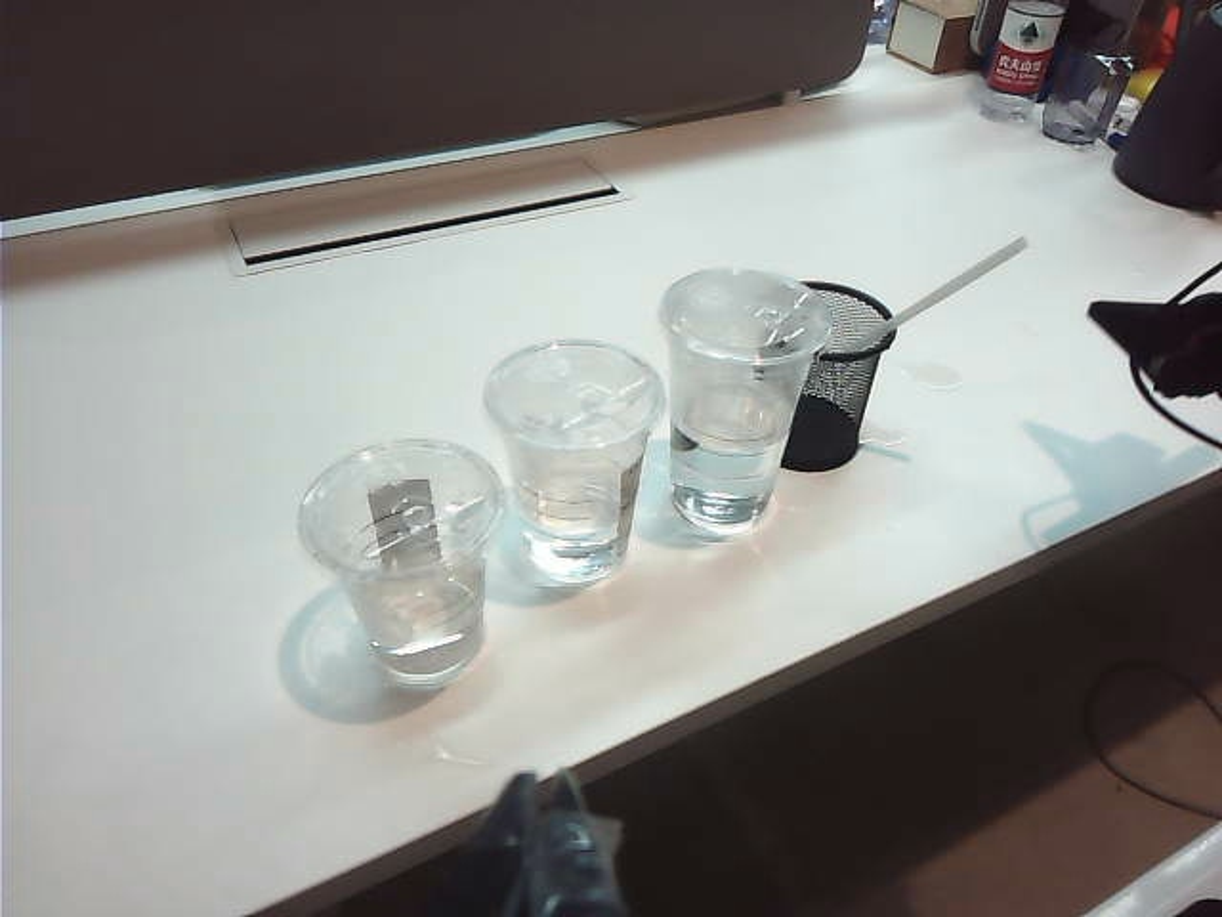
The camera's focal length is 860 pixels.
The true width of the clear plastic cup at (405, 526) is 8.2 centimetres.
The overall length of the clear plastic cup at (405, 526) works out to 12.0 centimetres.
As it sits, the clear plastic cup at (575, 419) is 12.7 centimetres tall.
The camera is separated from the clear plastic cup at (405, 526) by 42.9 centimetres.
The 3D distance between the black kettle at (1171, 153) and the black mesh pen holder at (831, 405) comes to 62.2 centimetres.
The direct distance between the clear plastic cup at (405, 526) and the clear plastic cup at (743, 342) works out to 19.9 centimetres.
